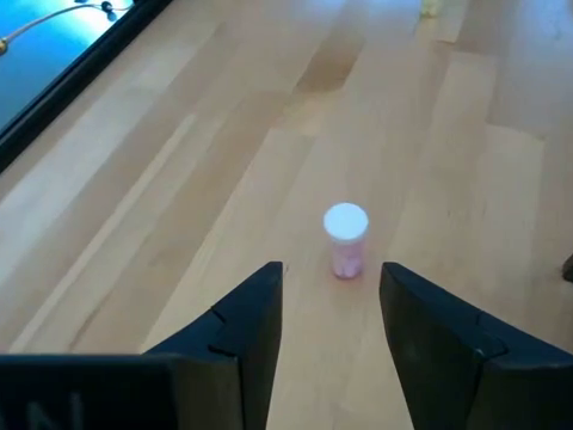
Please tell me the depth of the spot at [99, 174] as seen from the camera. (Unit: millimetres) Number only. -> 373
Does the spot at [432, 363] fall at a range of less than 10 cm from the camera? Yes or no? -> Yes
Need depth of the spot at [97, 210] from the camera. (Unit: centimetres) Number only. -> 34.8
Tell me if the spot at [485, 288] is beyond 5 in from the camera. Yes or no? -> Yes
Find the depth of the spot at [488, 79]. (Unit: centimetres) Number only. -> 37.6
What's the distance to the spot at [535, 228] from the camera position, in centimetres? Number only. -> 28.1
